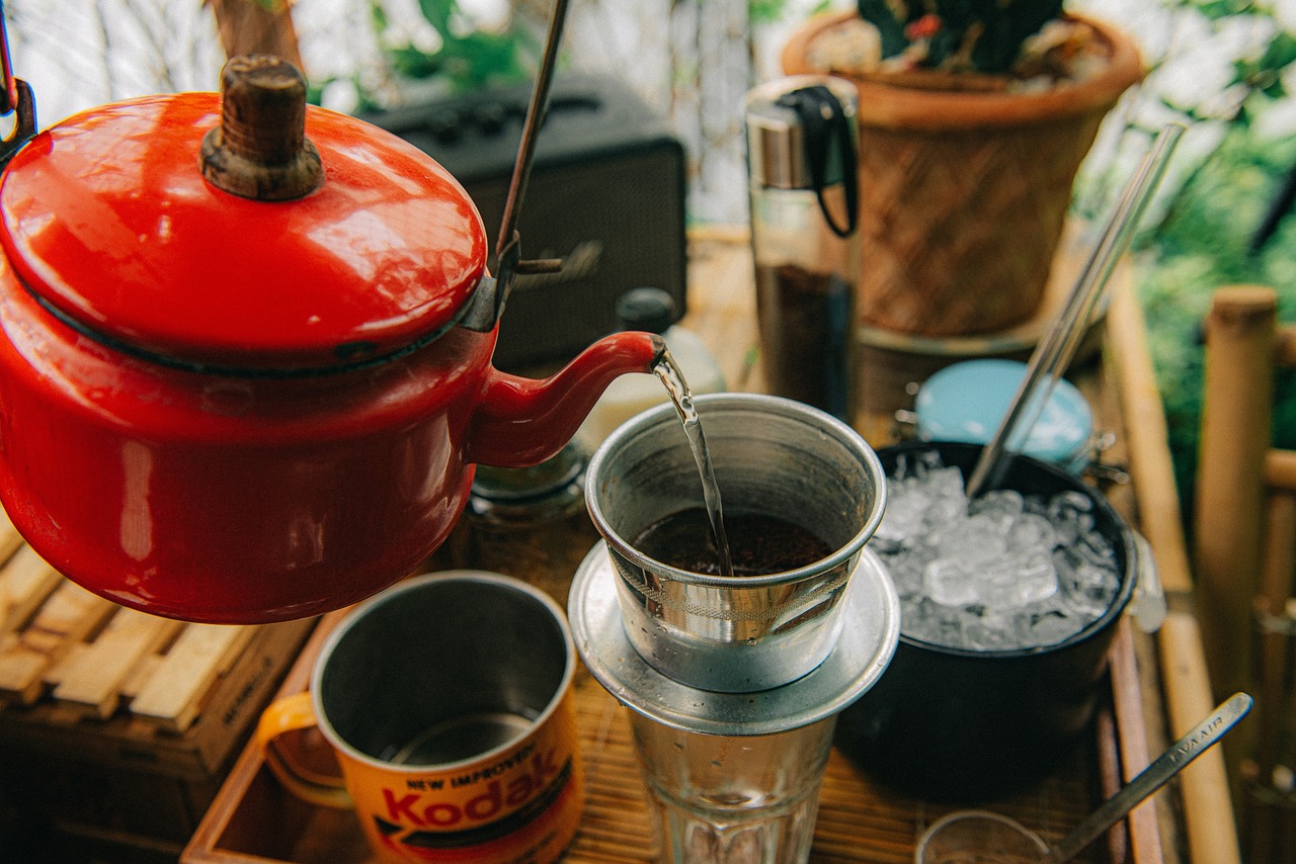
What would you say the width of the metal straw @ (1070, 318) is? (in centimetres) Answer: 1.2 centimetres or so.
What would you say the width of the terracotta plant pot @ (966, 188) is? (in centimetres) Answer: 19.9 centimetres or so.
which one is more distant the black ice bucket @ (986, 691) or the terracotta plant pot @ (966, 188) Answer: I'd go with the terracotta plant pot.
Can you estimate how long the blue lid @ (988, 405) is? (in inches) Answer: It comes to about 3.5 inches.
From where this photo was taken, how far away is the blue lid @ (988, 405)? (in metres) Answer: About 0.683 metres.
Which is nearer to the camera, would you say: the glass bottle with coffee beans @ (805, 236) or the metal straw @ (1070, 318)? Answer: It's the metal straw.
